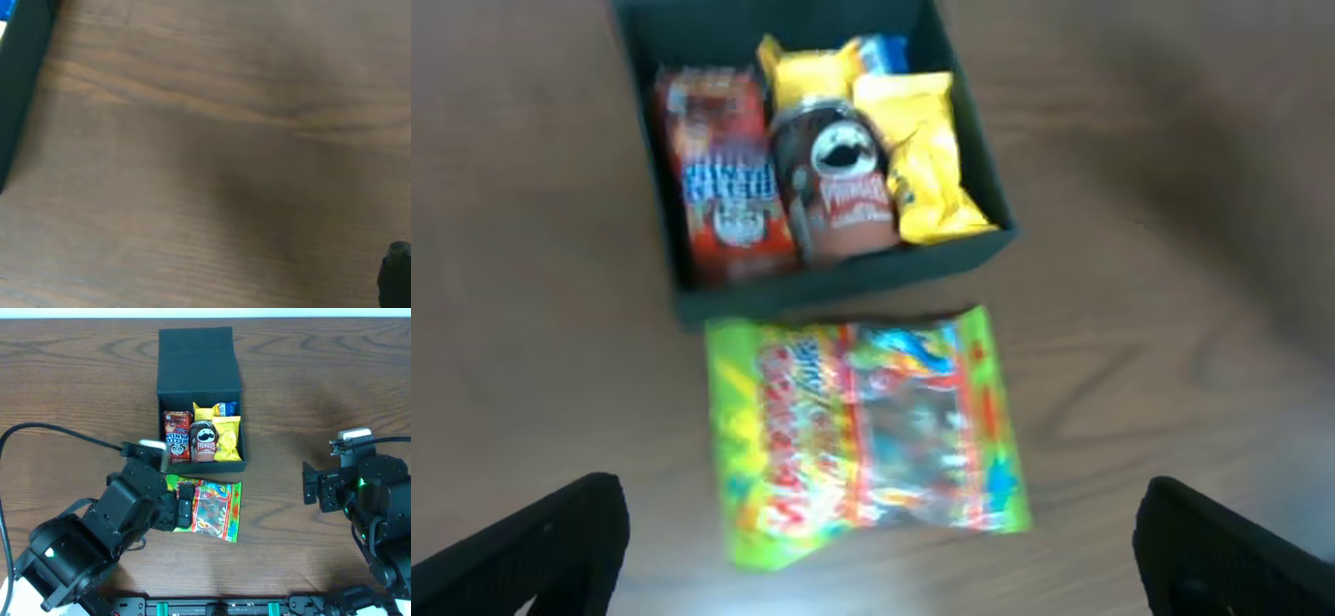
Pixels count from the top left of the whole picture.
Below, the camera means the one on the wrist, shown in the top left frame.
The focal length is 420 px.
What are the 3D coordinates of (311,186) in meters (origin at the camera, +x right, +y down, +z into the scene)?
(0.089, 0.027, 0.367)

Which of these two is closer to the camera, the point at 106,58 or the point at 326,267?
the point at 326,267

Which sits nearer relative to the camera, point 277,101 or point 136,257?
point 136,257

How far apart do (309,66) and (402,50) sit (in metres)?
0.105

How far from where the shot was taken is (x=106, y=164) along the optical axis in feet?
1.134

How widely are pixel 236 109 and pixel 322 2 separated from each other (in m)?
0.166

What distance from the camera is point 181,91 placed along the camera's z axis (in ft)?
1.249

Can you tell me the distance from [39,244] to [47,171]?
0.058 metres

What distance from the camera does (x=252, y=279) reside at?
1.089 feet

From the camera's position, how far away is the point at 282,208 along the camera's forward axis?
35.6 centimetres

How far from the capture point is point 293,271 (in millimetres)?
339

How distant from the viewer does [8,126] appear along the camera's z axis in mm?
318

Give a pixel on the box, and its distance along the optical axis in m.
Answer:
(14, 73), 0.316 m

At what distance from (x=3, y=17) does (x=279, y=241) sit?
28.9 cm

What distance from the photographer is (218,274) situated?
0.329 meters

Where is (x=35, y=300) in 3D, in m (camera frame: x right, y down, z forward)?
(-0.123, 0.106, 0.302)

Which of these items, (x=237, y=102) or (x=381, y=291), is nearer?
(x=381, y=291)

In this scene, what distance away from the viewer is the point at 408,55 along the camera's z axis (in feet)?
1.427
